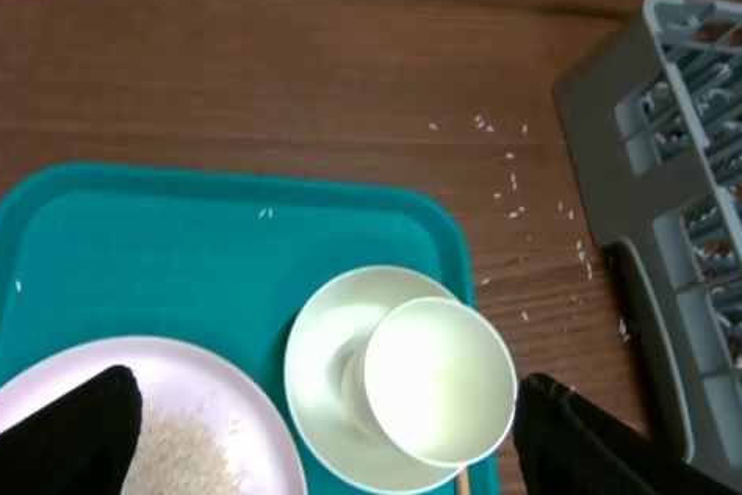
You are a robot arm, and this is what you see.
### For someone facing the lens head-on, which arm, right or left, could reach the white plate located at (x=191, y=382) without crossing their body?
right

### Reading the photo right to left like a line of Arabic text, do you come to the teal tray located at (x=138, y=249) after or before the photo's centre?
after

